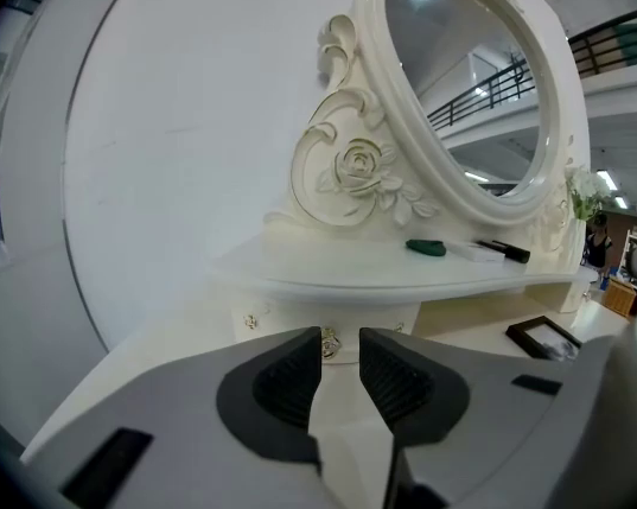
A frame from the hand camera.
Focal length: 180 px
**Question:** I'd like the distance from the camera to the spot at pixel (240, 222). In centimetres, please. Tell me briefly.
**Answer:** Measured from the camera, the spot at pixel (240, 222) is 25.6 centimetres away.

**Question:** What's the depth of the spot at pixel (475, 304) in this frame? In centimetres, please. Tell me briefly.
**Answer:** The range from the camera to the spot at pixel (475, 304) is 24.0 centimetres.

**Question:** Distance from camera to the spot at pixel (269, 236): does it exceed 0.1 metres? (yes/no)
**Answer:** Yes

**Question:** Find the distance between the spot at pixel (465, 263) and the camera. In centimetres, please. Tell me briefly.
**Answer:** From where the picture was taken, the spot at pixel (465, 263) is about 17.2 centimetres away.

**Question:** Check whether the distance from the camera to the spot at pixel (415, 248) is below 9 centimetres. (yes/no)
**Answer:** No

